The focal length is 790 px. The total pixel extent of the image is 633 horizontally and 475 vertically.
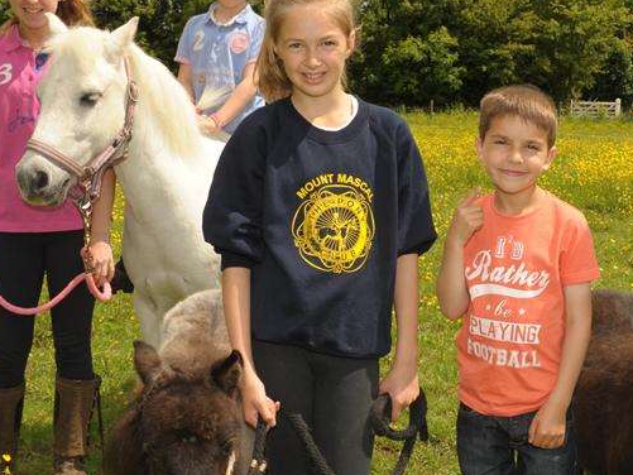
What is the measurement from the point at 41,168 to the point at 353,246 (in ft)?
5.57

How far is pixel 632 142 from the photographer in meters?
22.2

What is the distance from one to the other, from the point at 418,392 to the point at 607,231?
936 centimetres

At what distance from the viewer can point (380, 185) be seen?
278cm

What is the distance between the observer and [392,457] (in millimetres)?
5169

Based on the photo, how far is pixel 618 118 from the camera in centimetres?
3755

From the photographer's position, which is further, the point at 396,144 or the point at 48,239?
the point at 48,239

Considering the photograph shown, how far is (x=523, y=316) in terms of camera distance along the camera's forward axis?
304 cm

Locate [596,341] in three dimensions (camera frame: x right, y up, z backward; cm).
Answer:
(157, -58, -427)

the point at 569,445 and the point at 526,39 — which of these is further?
the point at 526,39

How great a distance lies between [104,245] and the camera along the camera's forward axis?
4174 millimetres

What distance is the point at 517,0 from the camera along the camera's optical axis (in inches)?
1922

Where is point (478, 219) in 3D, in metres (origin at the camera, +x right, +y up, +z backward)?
(0.60, 0.07, -2.90)

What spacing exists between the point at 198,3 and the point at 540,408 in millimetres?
50513

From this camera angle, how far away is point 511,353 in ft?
10.1

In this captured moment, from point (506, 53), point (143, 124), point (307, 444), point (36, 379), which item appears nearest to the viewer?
point (307, 444)

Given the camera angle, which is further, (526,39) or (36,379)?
(526,39)

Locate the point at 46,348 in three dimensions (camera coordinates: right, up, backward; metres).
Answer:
(-2.40, -0.99, -7.41)

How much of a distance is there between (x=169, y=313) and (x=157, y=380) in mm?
995

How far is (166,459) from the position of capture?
9.25ft

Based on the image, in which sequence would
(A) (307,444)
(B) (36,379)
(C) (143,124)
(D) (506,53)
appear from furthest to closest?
(D) (506,53) → (B) (36,379) → (C) (143,124) → (A) (307,444)

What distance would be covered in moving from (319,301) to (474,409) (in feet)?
3.20

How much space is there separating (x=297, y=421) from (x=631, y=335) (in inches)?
93.3
